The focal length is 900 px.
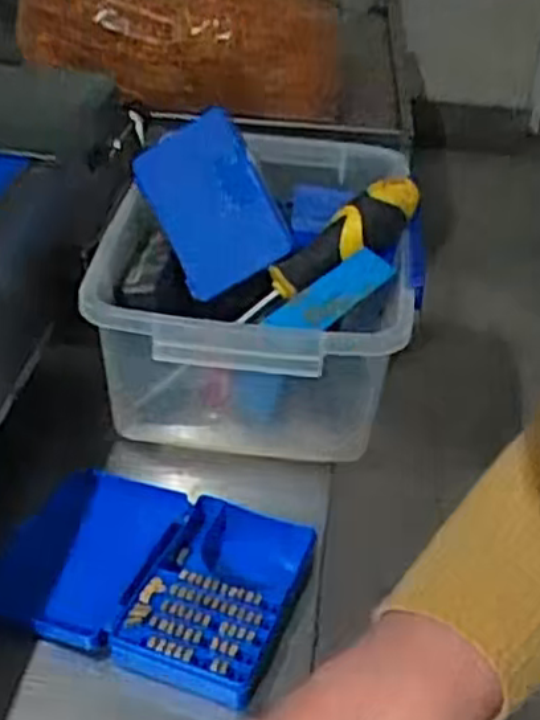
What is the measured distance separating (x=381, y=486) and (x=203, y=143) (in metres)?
0.948

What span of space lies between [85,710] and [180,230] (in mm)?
296

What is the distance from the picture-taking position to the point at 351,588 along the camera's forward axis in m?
1.360

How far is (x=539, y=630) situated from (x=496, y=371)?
1.616m

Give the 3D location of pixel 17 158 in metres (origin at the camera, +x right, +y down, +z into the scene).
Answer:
(-0.140, -0.112, 0.507)

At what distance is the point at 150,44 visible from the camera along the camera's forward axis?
1.191 meters

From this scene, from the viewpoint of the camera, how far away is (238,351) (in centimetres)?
46.2

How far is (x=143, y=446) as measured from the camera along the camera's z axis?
53.0 centimetres

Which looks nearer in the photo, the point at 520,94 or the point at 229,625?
the point at 229,625

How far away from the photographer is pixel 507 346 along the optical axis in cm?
183.0

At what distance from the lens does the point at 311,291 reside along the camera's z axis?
1.646ft

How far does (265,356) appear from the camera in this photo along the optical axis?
1.516 ft

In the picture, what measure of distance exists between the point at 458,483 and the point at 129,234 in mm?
1035

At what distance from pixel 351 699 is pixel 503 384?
1671 millimetres

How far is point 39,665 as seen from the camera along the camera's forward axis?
410 millimetres

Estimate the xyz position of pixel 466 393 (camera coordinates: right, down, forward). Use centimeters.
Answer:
(41.1, 7.1, 186.8)

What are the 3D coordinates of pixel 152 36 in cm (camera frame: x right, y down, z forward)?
(-15.1, -41.7, 118.5)

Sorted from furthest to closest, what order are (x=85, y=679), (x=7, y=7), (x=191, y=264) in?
(x=7, y=7) > (x=191, y=264) > (x=85, y=679)

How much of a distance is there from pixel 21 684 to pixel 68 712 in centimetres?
2.7

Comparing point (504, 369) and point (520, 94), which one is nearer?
point (504, 369)

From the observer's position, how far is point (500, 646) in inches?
11.17

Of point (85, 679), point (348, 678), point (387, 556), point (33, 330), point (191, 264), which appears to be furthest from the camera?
point (387, 556)

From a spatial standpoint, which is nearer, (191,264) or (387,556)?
(191,264)
